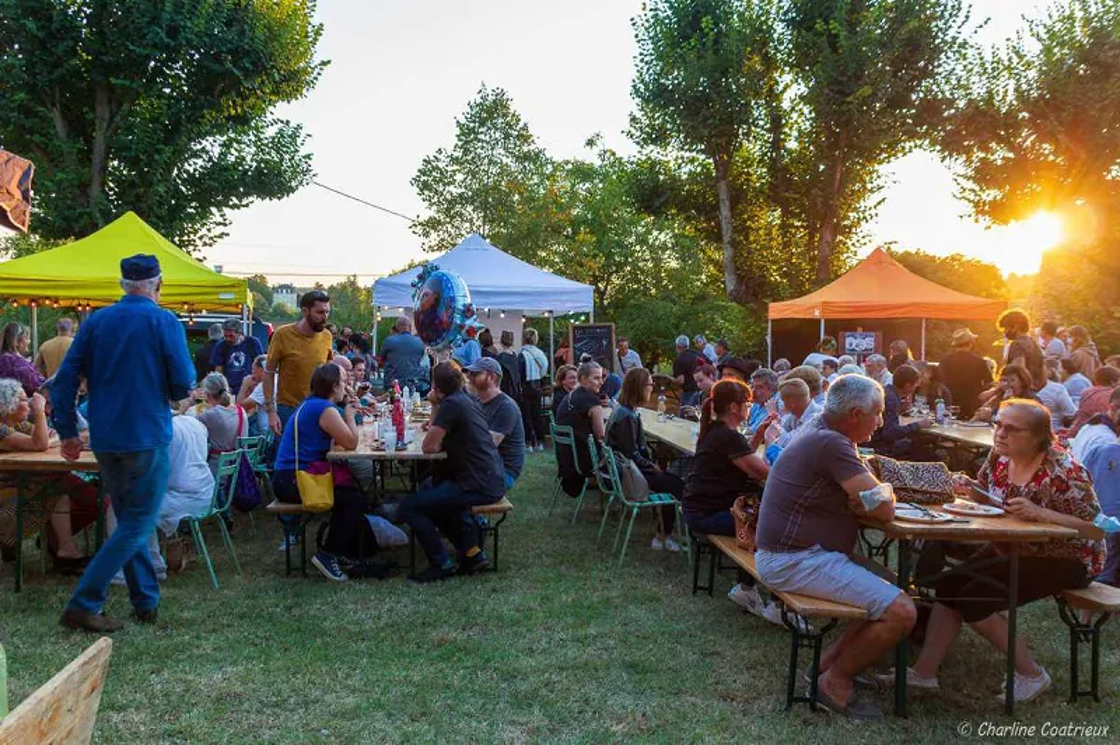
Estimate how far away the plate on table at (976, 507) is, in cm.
359.3
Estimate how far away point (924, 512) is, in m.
3.436
